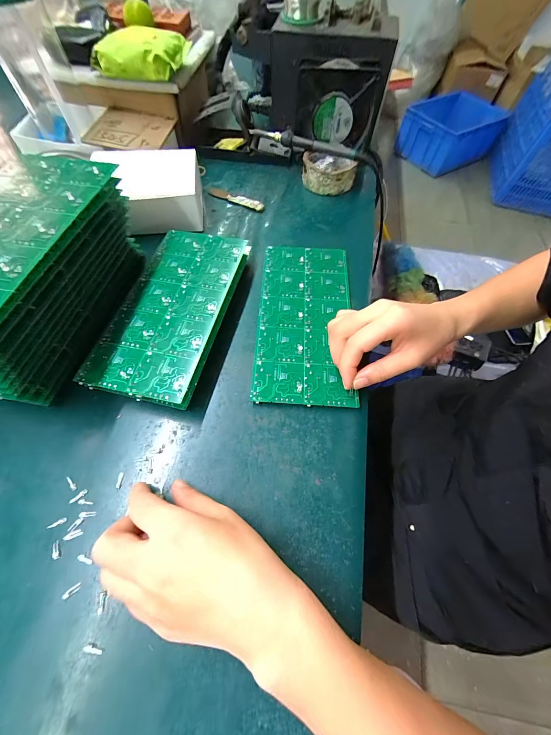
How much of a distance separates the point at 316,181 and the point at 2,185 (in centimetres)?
39.1

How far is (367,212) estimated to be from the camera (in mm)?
468

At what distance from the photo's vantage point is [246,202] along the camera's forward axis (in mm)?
438

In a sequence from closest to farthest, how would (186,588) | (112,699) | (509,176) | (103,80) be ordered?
(186,588) → (112,699) → (103,80) → (509,176)

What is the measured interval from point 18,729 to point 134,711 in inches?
2.73

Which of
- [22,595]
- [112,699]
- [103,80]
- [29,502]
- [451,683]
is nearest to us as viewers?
[112,699]

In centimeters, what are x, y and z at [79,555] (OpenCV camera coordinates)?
(-15.2, 14.6, 20.8)

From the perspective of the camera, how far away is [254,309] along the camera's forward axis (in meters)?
0.336

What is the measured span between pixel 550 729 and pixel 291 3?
1556mm

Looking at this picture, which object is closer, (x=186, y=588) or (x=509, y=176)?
(x=186, y=588)

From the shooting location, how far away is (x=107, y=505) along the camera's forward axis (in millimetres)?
227

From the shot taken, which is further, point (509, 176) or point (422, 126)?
point (422, 126)

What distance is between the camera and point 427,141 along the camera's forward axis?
204.4 centimetres

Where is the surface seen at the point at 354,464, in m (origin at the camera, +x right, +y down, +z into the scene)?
(0.072, 0.089, 0.250)

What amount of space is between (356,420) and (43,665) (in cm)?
29.0

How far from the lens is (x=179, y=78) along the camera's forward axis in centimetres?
44.2

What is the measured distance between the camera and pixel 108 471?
240mm

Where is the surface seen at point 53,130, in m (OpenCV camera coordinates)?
(-0.380, -0.403, 0.474)

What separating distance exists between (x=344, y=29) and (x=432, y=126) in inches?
89.84

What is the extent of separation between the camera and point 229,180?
0.477 metres

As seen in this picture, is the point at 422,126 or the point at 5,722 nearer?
the point at 5,722

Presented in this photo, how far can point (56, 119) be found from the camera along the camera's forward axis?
473 millimetres

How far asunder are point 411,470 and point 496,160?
2566mm
